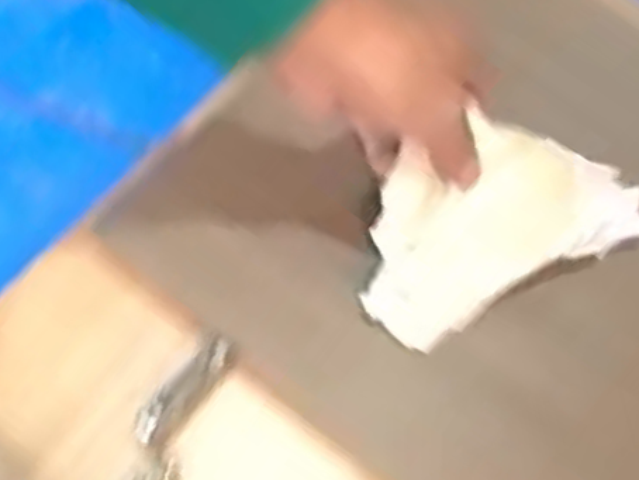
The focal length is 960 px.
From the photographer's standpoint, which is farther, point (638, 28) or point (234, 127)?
point (638, 28)

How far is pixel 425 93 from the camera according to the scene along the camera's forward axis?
46.6cm

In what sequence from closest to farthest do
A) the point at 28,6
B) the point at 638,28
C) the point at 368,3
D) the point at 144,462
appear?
the point at 368,3 → the point at 144,462 → the point at 638,28 → the point at 28,6

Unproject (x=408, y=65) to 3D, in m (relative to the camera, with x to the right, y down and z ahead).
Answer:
(0.043, -0.084, 0.463)

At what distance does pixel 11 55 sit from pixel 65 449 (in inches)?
39.54

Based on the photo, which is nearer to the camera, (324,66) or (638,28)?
(324,66)

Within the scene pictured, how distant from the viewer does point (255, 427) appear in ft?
1.960

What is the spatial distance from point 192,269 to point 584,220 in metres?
0.234

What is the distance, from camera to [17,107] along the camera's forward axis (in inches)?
54.39

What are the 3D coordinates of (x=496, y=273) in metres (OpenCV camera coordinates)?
(0.102, 0.020, 0.560)

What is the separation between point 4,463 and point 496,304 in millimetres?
289

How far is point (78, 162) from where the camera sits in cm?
135.8

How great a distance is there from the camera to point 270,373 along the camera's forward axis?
0.567m

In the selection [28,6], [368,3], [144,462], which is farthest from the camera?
[28,6]

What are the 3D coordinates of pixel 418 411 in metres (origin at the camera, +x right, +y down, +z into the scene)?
(0.057, 0.098, 0.551)

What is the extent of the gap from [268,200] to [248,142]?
44 mm

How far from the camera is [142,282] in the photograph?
1.901ft

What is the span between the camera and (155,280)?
579 millimetres

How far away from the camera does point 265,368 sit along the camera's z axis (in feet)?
1.859

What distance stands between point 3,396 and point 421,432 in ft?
0.793

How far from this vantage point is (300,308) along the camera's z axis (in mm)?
566

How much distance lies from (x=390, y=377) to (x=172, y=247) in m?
0.153

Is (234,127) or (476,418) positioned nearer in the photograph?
(476,418)
